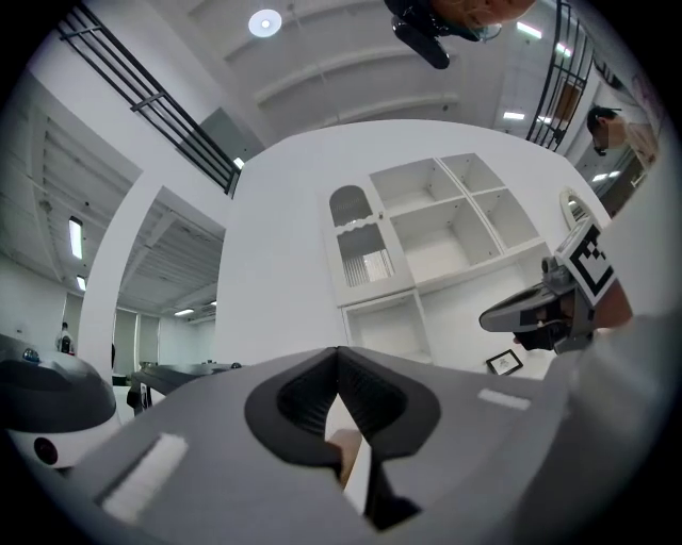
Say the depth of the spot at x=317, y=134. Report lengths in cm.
~164.8 cm

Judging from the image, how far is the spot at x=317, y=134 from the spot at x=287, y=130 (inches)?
~125.1 in

